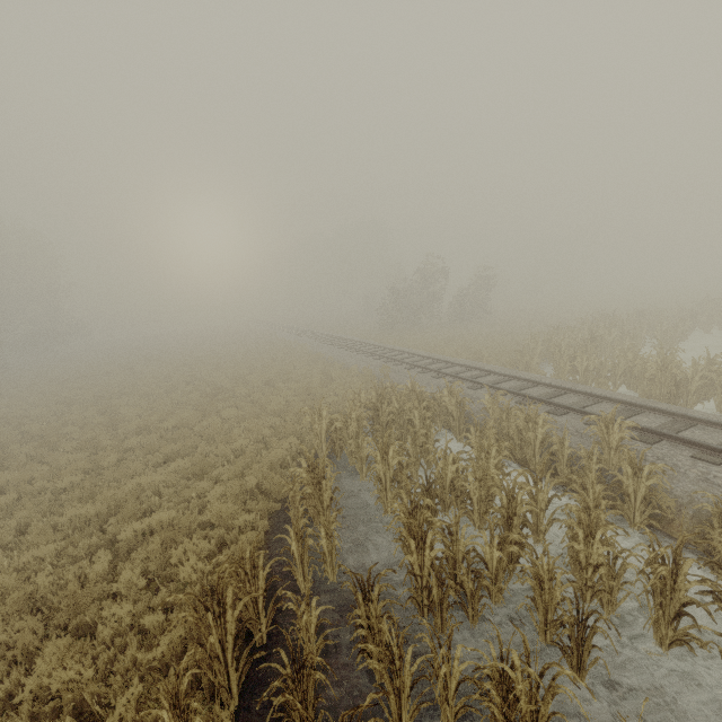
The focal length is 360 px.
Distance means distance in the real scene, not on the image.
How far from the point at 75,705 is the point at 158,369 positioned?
84.6ft

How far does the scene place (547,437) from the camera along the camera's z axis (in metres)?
8.90

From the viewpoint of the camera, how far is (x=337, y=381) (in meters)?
18.8

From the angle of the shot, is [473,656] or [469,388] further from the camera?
[469,388]

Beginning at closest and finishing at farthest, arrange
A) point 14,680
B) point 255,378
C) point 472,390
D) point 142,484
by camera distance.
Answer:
point 14,680 → point 142,484 → point 472,390 → point 255,378

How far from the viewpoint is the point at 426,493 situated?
7383 millimetres

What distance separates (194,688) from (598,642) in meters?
5.63

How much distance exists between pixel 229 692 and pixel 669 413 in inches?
466

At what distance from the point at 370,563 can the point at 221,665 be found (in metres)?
3.08

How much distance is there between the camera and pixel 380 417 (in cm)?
1076

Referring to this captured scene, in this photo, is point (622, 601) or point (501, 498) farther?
point (501, 498)

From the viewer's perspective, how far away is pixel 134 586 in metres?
6.38

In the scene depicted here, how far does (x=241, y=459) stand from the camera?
1057 centimetres

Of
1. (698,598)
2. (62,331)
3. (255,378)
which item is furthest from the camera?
(62,331)

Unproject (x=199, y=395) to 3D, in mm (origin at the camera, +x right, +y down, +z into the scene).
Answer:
(-8422, 1790, 18781)

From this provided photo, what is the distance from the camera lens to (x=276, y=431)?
12.8 metres

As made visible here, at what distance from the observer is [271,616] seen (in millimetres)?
5473

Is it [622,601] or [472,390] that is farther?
[472,390]

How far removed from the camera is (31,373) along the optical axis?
3275cm
